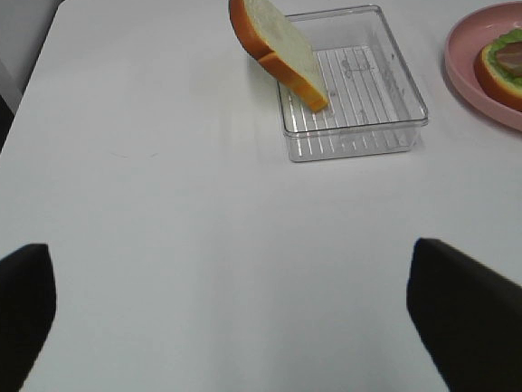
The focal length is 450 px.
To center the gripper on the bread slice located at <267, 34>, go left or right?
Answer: right
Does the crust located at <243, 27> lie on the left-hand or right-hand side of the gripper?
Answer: right
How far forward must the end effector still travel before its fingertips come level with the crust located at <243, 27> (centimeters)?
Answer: 33.2 cm
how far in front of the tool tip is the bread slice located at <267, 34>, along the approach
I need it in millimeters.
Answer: 344 mm
